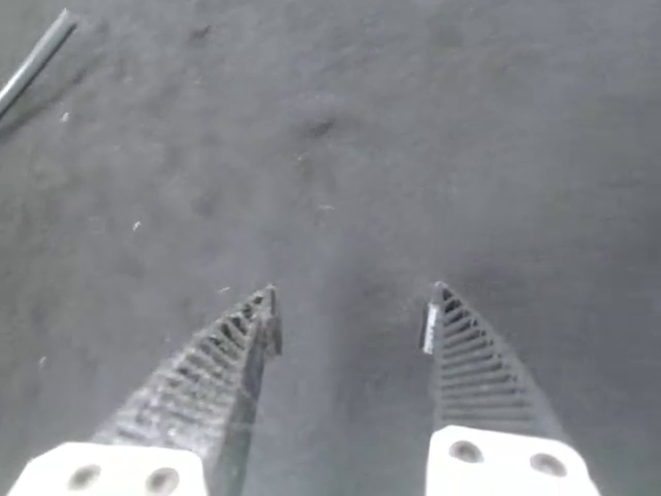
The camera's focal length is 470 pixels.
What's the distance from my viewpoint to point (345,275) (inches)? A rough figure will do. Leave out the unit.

6

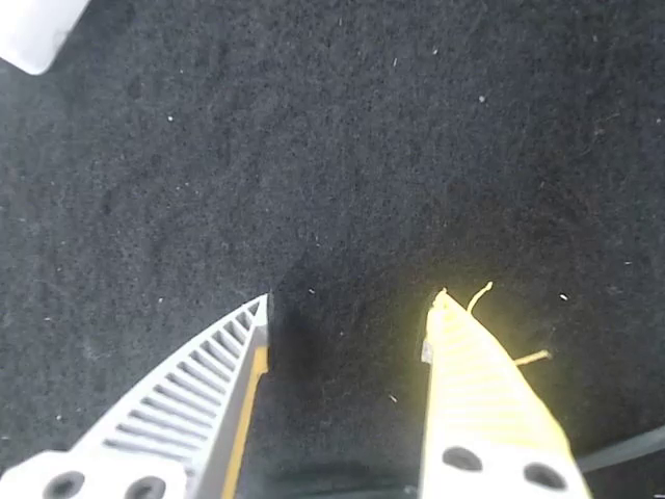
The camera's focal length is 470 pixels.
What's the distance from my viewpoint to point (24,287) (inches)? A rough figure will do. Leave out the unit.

5

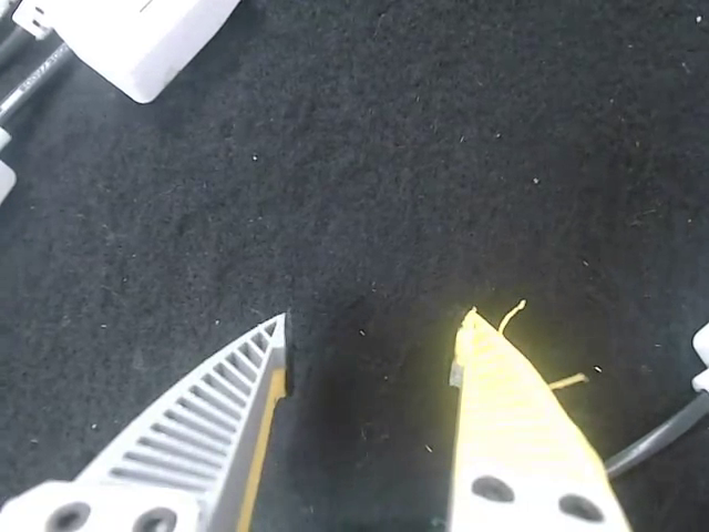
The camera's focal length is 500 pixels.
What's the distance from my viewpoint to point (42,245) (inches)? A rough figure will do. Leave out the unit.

6

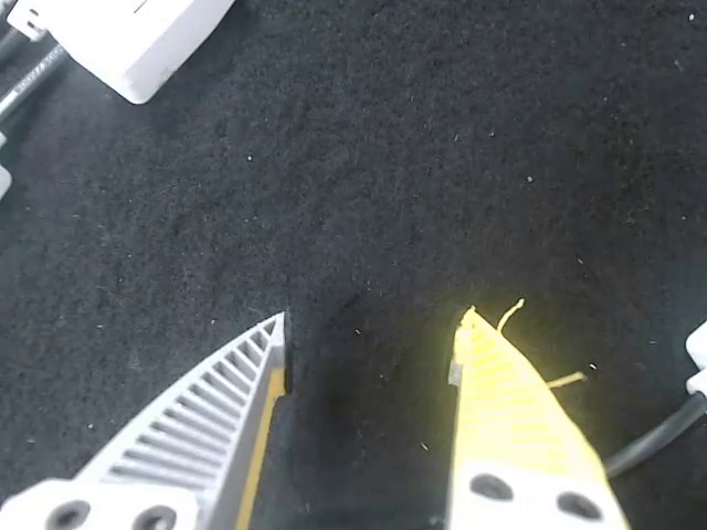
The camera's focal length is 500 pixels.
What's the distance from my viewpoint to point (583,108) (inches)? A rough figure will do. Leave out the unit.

6

